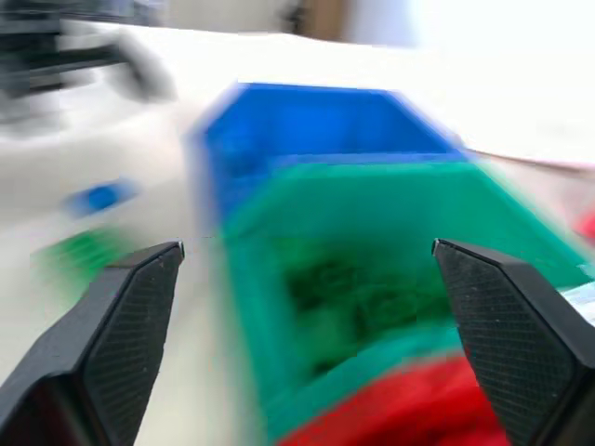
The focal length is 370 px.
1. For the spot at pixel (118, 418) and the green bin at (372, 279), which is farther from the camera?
The green bin at (372, 279).
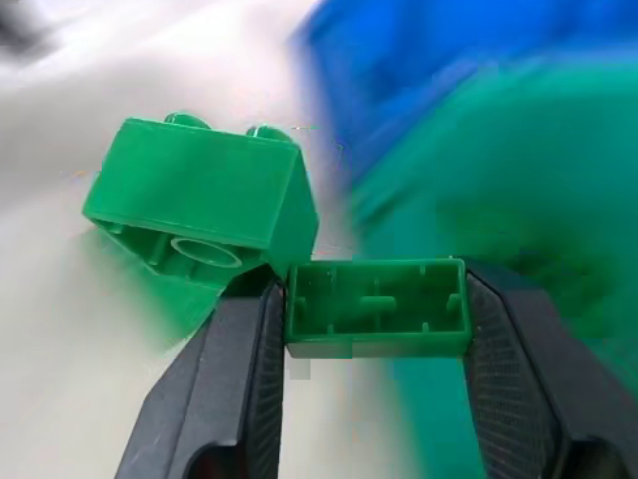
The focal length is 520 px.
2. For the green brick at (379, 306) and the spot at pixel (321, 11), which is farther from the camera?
The spot at pixel (321, 11).
